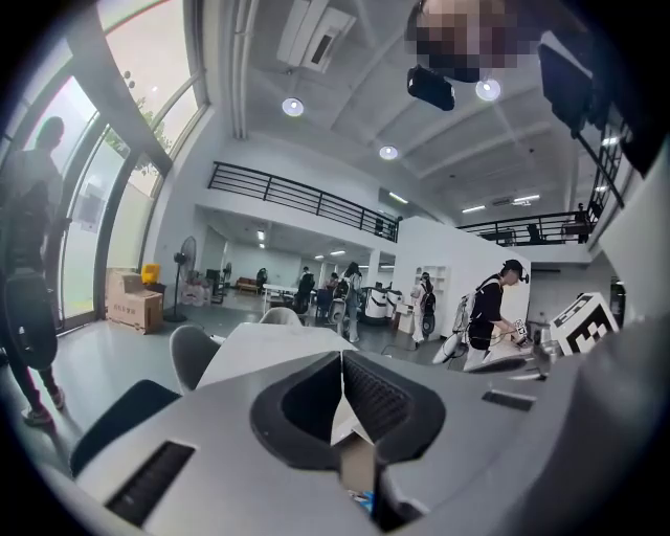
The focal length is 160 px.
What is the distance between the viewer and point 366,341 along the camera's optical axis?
2831mm

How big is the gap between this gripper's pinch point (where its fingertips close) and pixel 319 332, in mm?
996

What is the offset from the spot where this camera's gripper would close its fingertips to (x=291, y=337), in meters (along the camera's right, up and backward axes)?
(-0.268, -0.333, -0.736)

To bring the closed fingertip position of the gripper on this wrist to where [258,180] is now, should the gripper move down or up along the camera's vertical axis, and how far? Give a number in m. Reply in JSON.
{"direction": "up", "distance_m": 2.423}

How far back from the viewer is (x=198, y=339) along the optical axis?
53.2 centimetres

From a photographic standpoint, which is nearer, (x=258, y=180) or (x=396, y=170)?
(x=258, y=180)

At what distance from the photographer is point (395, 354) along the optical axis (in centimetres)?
237.0

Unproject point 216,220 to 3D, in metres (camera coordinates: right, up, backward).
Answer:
(-4.154, 1.726, -4.526)

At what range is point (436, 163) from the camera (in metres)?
4.511

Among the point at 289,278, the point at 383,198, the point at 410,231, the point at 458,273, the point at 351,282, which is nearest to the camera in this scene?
the point at 351,282

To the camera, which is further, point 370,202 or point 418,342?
point 370,202

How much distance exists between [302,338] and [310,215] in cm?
368.6

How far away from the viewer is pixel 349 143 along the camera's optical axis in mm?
4480

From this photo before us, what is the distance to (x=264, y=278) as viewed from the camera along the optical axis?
678.4cm

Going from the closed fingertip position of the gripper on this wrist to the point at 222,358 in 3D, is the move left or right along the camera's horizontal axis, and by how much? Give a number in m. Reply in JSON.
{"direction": "left", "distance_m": 0.443}

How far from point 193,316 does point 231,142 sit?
178.20 inches

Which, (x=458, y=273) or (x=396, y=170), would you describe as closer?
(x=458, y=273)

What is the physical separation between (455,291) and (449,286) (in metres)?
0.205

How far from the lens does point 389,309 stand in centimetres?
430.5

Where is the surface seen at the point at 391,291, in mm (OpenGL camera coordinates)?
(1563, -615, -4403)

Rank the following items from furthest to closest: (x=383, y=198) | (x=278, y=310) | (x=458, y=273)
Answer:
(x=383, y=198), (x=458, y=273), (x=278, y=310)

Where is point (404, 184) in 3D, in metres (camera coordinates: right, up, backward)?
(2.594, 3.290, -5.348)

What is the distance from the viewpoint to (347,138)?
4.420 meters

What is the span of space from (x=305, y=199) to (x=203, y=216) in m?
2.937

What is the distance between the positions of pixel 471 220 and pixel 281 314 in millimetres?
9040

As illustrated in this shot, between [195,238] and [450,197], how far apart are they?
9554 millimetres

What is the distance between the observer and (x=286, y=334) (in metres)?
0.878
